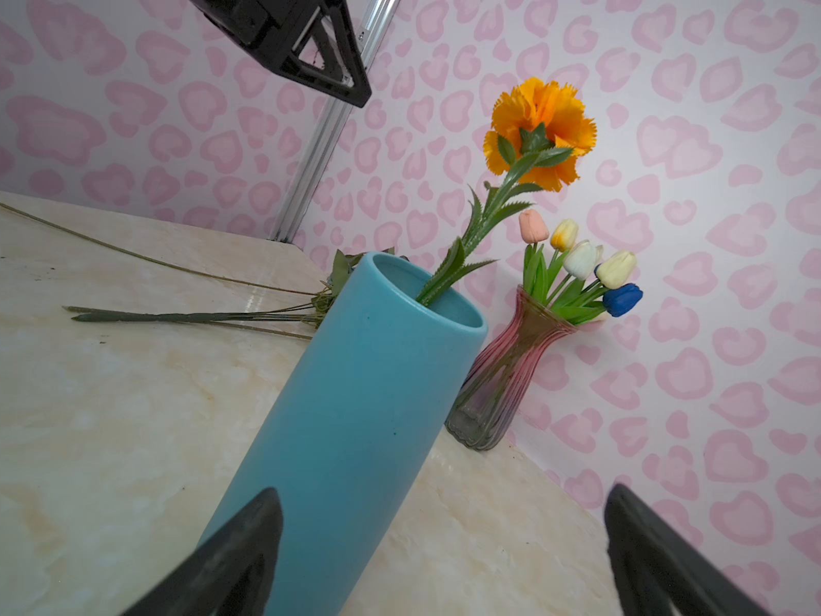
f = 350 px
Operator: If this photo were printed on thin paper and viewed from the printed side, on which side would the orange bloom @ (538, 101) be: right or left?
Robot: right
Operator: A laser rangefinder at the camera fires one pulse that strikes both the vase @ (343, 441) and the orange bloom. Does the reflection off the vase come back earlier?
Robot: yes
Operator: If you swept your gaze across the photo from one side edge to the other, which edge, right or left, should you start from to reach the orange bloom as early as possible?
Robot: right
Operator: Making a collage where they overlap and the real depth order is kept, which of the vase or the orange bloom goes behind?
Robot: the orange bloom
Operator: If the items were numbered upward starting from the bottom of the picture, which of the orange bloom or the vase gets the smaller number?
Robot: the vase
